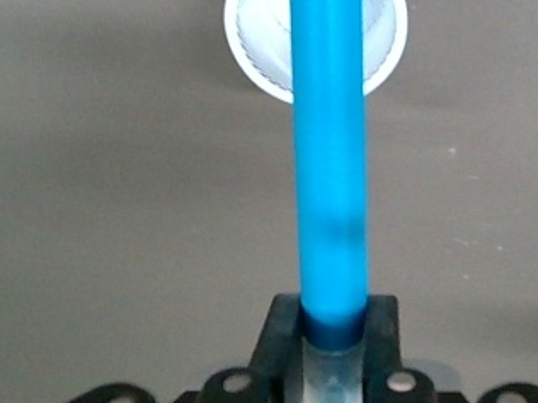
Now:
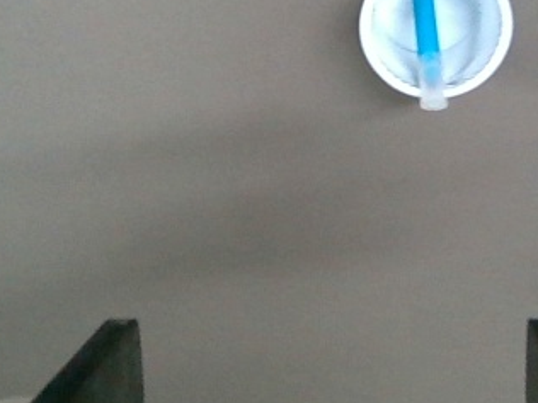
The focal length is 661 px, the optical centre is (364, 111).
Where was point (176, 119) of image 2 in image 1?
[1, 39]
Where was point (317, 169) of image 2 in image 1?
[157, 138]
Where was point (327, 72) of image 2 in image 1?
[194, 33]
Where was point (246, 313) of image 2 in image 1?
[38, 277]
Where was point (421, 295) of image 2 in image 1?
[242, 301]
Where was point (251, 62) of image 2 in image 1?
out of view
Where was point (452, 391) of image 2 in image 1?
out of view
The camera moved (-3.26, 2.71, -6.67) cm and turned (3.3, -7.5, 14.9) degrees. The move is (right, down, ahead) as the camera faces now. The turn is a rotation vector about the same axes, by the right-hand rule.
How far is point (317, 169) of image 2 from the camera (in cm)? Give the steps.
Match in image 1: (157, 138)
Lens distortion: small
Corrected for the turn = (157, 138) rotated by (-3.3, 7.5, -14.9) degrees = (265, 215)
Disparity in x = 265 - 317 = -52 px
Pixels from centre = 265 - 364 = -99 px
Depth = (focal length · move right - pixels from centre · move ahead) / disparity = (661 · (-3.26) - (-99) · (-6.67)) / (-52) = (-2154.86 - 660.33) / (-52) = -2815.19 / (-52) = 54.1 cm
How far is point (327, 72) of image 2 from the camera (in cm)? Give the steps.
Match in image 1: (194, 33)
Lens distortion: small
Corrected for the turn = (194, 33) rotated by (-3.3, 7.5, -14.9) degrees = (274, 106)
Disparity in x = 274 - 327 = -53 px
Pixels from centre = 274 - 364 = -90 px
Depth = (focal length · move right - pixels from centre · move ahead) / disparity = (661 · (-3.26) - (-90) · (-6.67)) / (-53) = (-2154.86 - 600.3) / (-53) = -2755.16 / (-53) = 52.0 cm
